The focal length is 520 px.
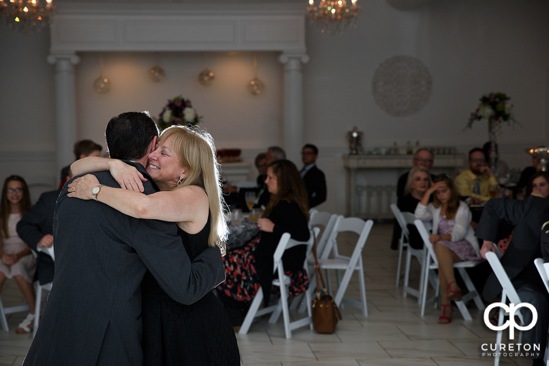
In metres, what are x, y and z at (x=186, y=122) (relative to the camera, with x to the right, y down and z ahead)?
(-1.02, -0.71, 6.08)

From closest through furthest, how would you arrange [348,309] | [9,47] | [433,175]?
[348,309], [433,175], [9,47]

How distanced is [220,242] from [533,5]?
9627 millimetres

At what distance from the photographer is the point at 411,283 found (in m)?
5.41

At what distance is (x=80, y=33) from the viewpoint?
800 cm

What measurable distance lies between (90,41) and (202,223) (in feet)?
23.4

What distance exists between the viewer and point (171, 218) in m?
1.66

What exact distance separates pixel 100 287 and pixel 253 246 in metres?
2.54

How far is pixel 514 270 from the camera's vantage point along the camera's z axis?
341 cm

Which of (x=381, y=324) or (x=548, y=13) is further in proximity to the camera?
(x=548, y=13)

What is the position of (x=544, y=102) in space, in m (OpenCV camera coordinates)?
(4.97, -1.48, 9.63)

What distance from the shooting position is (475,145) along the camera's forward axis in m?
9.48

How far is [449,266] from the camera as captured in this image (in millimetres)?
4246

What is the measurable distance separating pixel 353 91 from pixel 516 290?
21.0 ft

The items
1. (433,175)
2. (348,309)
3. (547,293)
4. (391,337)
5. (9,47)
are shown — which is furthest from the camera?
(9,47)

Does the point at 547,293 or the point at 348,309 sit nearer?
the point at 547,293

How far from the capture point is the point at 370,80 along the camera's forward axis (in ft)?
30.6

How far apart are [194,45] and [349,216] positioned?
12.7 ft

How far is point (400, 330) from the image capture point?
402cm

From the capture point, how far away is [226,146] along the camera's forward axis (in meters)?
9.20

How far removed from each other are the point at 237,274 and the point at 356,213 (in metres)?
5.42

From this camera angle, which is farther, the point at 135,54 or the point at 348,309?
the point at 135,54

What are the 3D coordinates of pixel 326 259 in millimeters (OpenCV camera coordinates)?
(452, 669, 4559)
